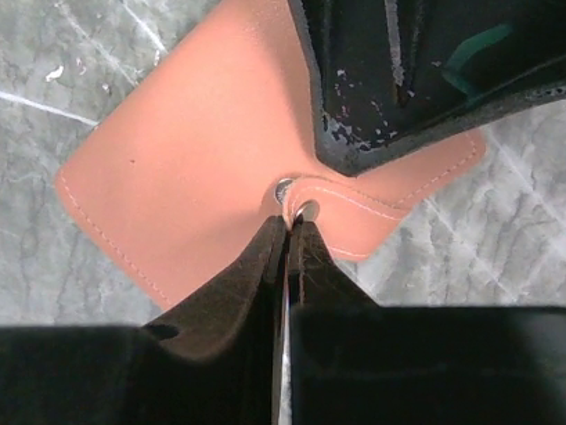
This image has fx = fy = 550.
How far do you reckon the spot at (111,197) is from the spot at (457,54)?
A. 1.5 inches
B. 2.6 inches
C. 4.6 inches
C
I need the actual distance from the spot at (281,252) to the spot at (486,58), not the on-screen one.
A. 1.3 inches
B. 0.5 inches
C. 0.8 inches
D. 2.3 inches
D
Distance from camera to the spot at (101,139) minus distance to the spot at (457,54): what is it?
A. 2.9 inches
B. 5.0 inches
A
